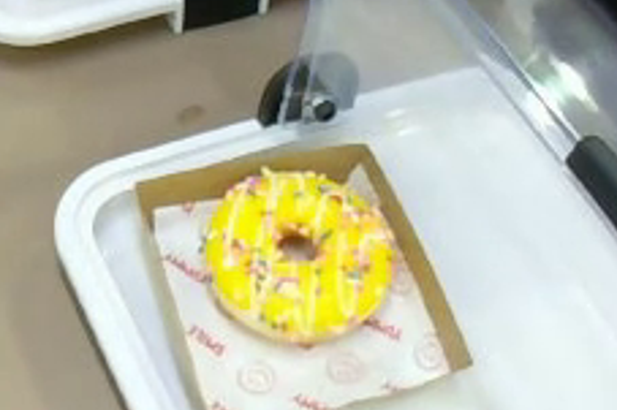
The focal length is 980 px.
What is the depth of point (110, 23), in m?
0.562
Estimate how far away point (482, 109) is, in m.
0.577
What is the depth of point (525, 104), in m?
0.346
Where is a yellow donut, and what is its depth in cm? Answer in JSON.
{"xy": [300, 253], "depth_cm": 47.9}
